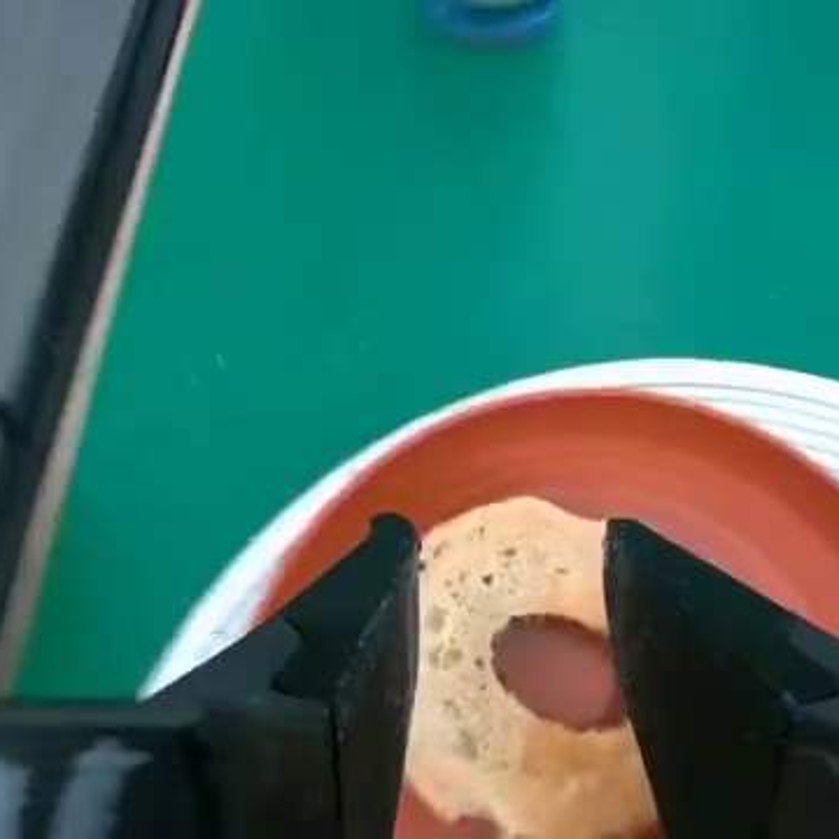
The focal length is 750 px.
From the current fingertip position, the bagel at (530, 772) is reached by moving 0.01 m to the right, 0.09 m down and 0.05 m forward.
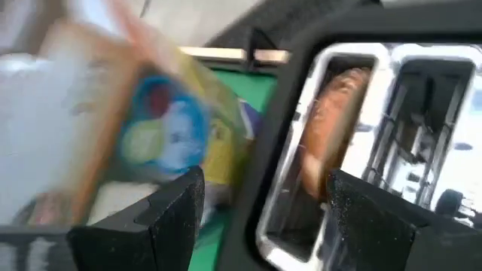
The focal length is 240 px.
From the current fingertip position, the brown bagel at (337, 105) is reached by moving 0.05 m to the right, 0.02 m up and 0.05 m forward.
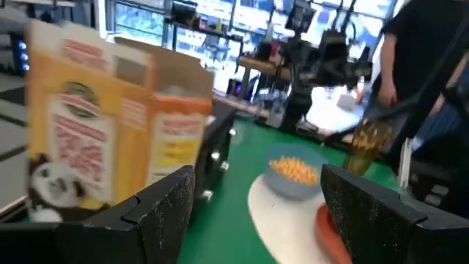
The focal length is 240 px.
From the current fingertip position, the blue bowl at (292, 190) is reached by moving 0.11 m to the right, 0.23 m down and 0.34 m forward.
